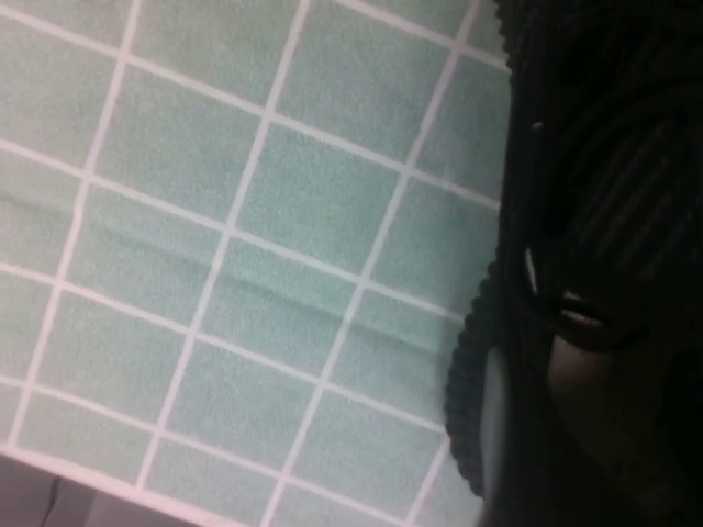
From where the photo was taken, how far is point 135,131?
8.60 inches

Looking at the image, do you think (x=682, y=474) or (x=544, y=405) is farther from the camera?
(x=682, y=474)

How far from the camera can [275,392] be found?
0.239m

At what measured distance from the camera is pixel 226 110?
0.708ft

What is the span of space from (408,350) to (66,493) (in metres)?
0.141

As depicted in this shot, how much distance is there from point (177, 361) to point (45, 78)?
0.103 m

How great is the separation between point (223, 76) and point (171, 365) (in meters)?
0.101

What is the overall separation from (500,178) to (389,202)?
1.45 inches

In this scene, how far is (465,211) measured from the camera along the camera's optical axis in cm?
22.0

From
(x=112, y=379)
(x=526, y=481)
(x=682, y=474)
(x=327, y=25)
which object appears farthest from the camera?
(x=112, y=379)

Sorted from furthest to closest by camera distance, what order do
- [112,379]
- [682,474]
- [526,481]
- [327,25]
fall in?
1. [112,379]
2. [327,25]
3. [682,474]
4. [526,481]

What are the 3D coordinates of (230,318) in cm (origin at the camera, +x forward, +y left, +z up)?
(23.3, 4.1, -1.4)

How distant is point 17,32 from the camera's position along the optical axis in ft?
0.695

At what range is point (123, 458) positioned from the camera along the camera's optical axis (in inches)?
9.76

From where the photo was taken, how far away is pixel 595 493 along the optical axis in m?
0.072

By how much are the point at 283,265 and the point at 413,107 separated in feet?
0.221

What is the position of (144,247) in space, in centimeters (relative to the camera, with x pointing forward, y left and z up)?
(22.8, 7.0, 1.0)

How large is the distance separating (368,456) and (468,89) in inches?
5.20

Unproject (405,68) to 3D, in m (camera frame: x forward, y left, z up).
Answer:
(0.210, -0.018, 0.066)

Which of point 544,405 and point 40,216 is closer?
point 544,405

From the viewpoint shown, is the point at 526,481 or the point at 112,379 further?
the point at 112,379

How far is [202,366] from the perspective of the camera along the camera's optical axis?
23.7 centimetres

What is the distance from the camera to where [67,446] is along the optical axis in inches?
9.75
